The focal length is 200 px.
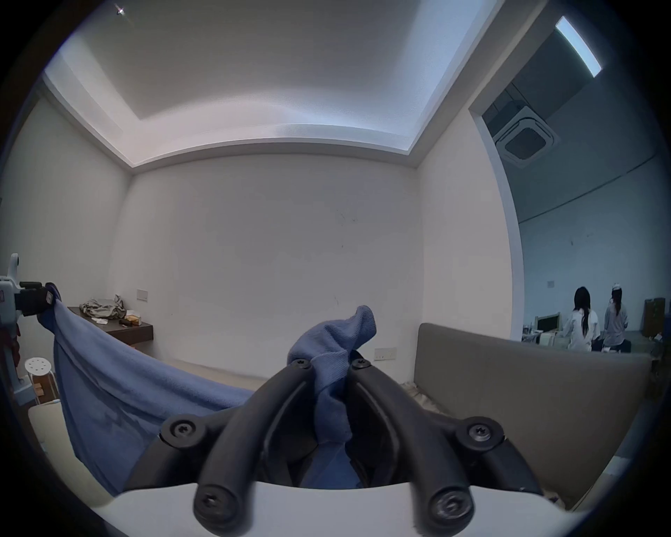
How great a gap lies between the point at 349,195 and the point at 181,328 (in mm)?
1760

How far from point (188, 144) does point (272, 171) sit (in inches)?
41.41

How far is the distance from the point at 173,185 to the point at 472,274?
8.297 ft

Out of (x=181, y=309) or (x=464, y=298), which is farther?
(x=181, y=309)

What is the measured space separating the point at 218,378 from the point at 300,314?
78.7cm

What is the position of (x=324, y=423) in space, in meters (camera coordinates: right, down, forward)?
(-0.006, 0.076, 0.079)

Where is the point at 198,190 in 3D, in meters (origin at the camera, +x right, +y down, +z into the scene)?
(-1.231, -0.702, 1.417)

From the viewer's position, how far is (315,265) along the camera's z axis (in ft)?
4.655

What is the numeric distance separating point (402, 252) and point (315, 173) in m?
0.954

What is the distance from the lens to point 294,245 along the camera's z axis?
4.678 ft

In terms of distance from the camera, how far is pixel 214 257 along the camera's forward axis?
136.1cm

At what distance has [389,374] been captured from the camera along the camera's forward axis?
1349 millimetres

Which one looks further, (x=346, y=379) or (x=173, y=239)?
(x=173, y=239)

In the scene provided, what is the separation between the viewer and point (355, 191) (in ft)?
5.004

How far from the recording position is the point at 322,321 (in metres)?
1.369

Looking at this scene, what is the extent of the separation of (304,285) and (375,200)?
0.868 meters

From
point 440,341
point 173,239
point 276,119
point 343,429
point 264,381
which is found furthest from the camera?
point 276,119

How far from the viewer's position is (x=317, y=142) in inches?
55.39

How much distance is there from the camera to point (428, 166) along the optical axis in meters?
1.399

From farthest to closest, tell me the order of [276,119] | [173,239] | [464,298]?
[276,119]
[173,239]
[464,298]

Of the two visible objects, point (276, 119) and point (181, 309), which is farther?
point (276, 119)

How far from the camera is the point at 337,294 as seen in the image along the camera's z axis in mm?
1404

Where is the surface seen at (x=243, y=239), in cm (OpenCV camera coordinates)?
(-70.4, -22.3, 139.9)
